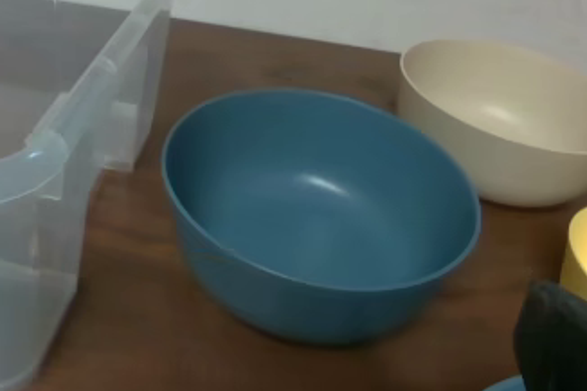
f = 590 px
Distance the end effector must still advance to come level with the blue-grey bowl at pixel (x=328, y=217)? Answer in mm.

237

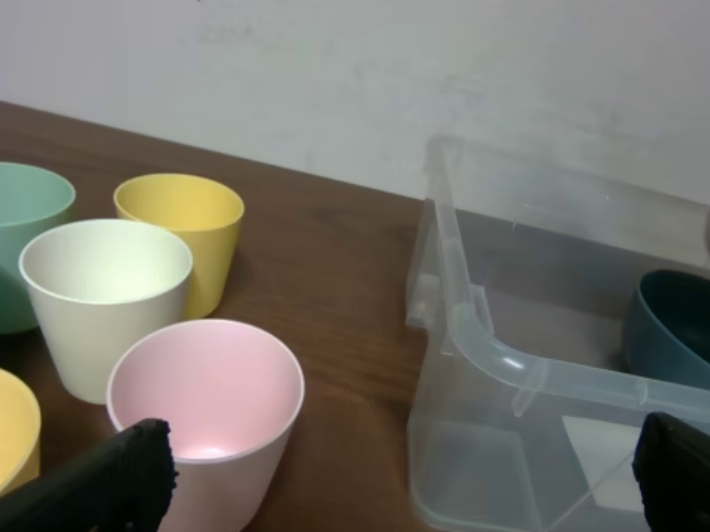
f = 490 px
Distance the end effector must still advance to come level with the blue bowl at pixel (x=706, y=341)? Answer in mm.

283

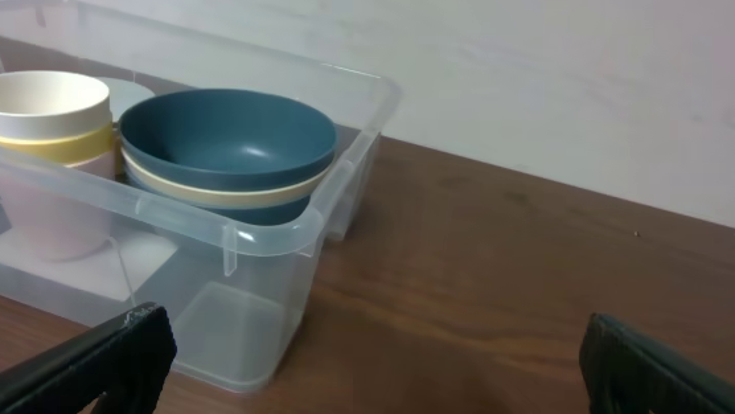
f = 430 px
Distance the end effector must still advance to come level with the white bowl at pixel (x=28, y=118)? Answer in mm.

161

